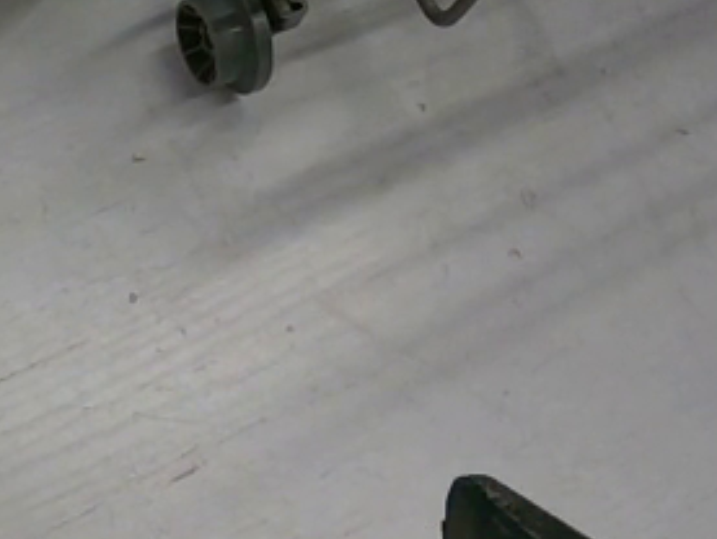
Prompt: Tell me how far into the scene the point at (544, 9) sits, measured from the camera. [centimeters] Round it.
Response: Close to 37 centimeters.

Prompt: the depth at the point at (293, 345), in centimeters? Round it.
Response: About 30 centimeters from the camera.

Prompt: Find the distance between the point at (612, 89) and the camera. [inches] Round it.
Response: It's roughly 15 inches from the lens.

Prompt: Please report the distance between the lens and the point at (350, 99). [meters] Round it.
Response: About 0.33 meters from the camera.

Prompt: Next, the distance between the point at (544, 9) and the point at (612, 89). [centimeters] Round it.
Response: Approximately 4 centimeters.

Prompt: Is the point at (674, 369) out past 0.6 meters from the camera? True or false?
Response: False.

